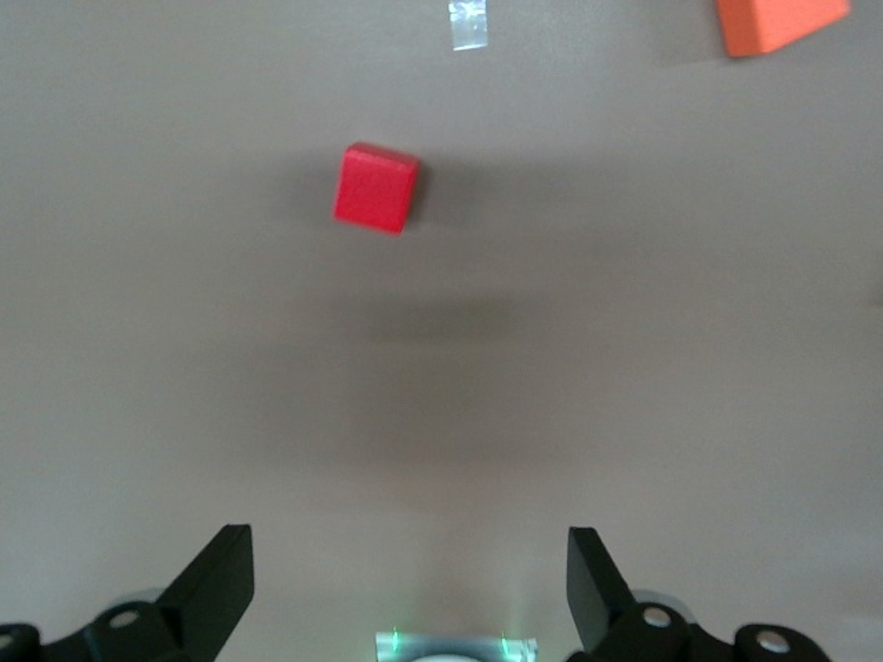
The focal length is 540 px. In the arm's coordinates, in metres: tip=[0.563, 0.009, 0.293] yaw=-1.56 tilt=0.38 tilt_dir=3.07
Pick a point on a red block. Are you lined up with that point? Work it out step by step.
Red block: at (378, 175)
Where the gripper would land: (443, 245)
Gap right in the picture ≈ -0.042 m
Gap up in the picture ≈ 0.063 m
Picture right, in the arm's axes = (cos(yaw), sin(yaw)) = (cos(-1.56), sin(-1.56)) = (0.011, -1.000)
Picture up, in the arm's axes = (-sin(yaw), cos(yaw)) = (1.000, 0.011)
Move = gap right · picture right + gap up · picture up = -0.042 · (0.011, -1.000) + 0.063 · (1.000, 0.011) = (0.063, 0.043) m
New position = tip + move = (0.563, 0.009) + (0.063, 0.043) = (0.626, 0.052) m
Length of the move = √(0.063² + 0.043²) = 0.076 m
Lined up (within 0.02 m)? 0.076 ≥ 0.02, so no
